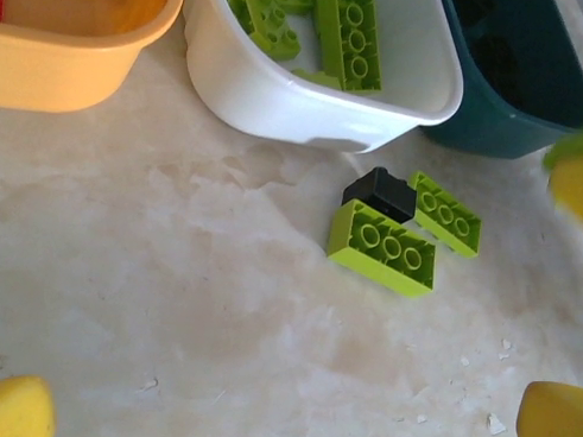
Q: What's the depth to the surface at x=26, y=171, in cm?
A: 19.7
Q: At what distance from the camera does the surface at x=156, y=131 appear, in cm?
A: 23.7
Q: Depth of the loose lime green plastic brick located at x=381, y=248 from the viewer, in cm?
A: 26.2
Q: Pick the farther one: the surface at x=209, y=107 or the surface at x=16, y=75.
A: surface at x=209, y=107
Q: How far from the loose lime green plastic brick located at x=381, y=248 is the surface at x=24, y=49, in cm?
A: 19.1
Q: Find the distance between the surface at x=73, y=238 and the camera. (Unit: cm)
A: 19.7
Q: How far is the surface at x=24, y=49 from me, looking through this camera, in cm?
A: 15.4
Q: What's the distance to the surface at x=411, y=196 from the camera position, in cm?
A: 27.4
